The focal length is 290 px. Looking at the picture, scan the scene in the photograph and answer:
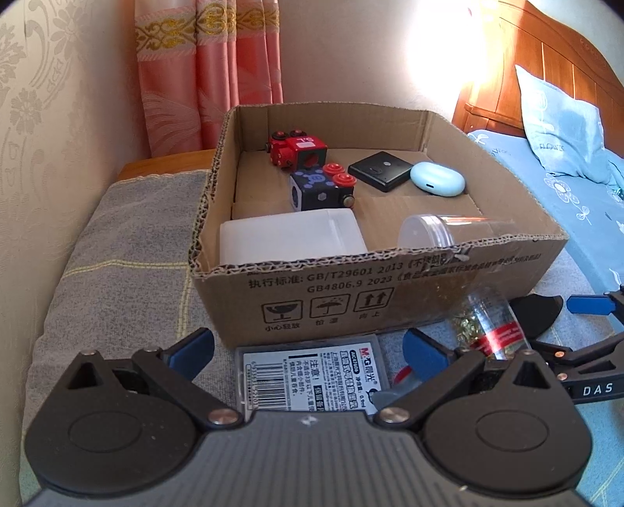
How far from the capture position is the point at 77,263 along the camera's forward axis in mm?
206

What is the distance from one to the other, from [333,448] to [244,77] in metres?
0.644

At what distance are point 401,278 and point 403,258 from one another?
0.015 m

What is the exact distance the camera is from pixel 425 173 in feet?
0.878

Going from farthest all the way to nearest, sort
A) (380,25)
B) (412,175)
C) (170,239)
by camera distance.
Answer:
(380,25) → (412,175) → (170,239)

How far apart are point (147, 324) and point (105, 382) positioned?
124mm

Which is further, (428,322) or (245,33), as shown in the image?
(245,33)

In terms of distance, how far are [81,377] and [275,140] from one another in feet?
0.905

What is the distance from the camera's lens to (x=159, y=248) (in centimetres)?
22.5

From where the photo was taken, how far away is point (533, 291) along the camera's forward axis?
0.215 m

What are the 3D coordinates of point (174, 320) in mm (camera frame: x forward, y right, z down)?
(183, -92, 40)

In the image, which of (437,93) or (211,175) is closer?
(211,175)

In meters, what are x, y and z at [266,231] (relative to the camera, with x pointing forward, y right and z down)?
(0.167, -0.025, -0.018)

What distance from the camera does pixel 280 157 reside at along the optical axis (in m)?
0.274

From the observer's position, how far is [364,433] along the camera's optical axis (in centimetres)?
5.4

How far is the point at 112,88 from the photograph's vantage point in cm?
28.1

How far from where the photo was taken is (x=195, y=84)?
0.357m

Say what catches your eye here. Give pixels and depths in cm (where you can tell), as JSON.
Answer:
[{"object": "cardboard box", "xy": [390, 289], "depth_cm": 14.6}, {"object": "pale blue earbud case", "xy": [439, 178], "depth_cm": 26.0}, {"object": "dark blue toy block", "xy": [320, 187], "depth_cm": 20.8}, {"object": "clear jar", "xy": [433, 230]}, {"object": "white plastic tub", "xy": [289, 236], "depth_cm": 16.5}, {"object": "clear labelled lead case", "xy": [312, 380]}]
